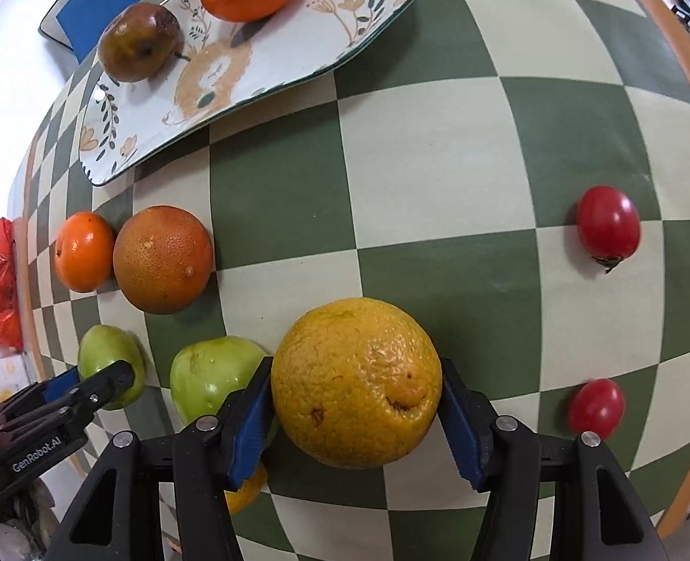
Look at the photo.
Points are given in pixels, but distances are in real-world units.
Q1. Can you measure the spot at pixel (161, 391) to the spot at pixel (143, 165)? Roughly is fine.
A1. The distance of the spot at pixel (161, 391) from the spot at pixel (143, 165) is about 17 cm.

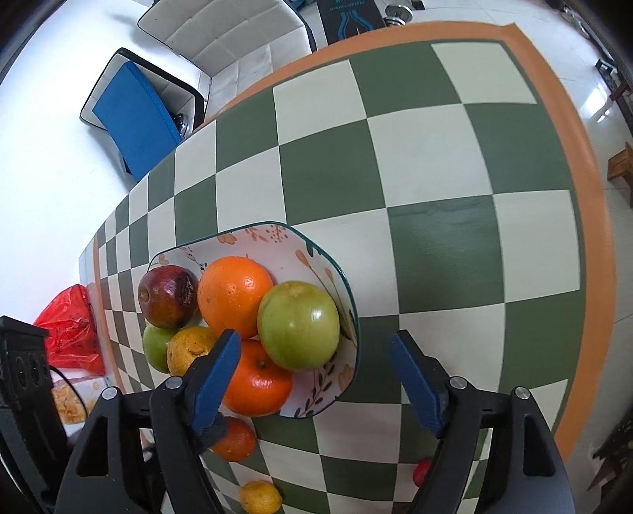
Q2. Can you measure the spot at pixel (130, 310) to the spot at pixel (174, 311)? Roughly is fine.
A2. The distance of the spot at pixel (130, 310) from the spot at pixel (174, 311) is about 25 cm.

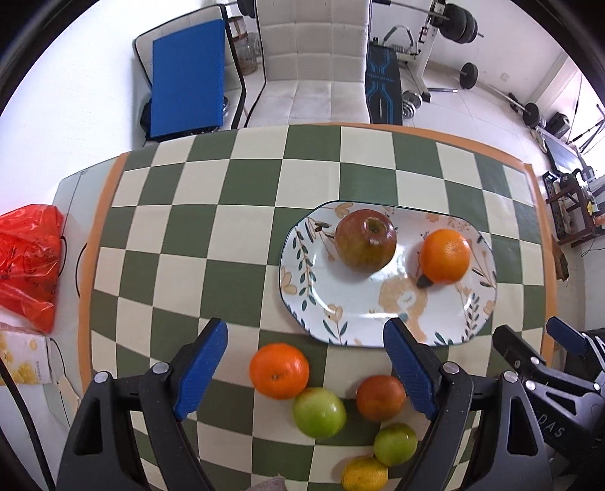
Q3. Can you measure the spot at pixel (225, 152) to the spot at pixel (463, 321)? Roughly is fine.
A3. The distance of the spot at pixel (225, 152) from the spot at pixel (463, 321) is about 41 cm.

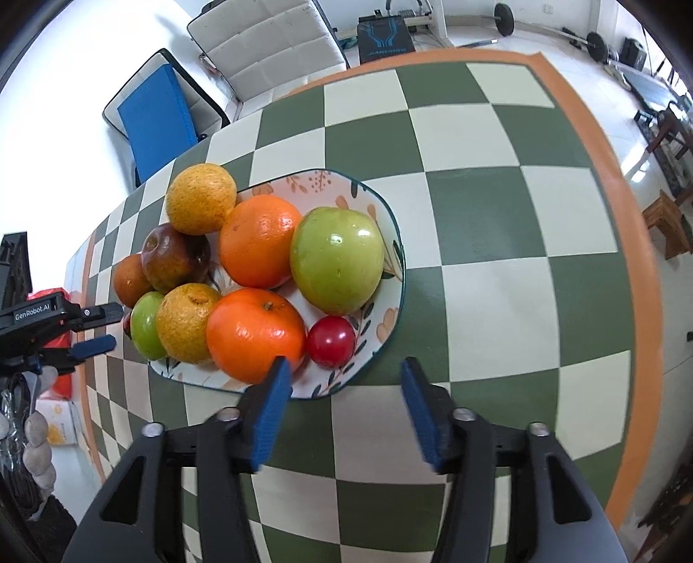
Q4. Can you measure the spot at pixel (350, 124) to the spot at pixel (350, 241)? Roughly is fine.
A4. The distance of the spot at pixel (350, 124) from the spot at pixel (350, 241) is about 15 cm.

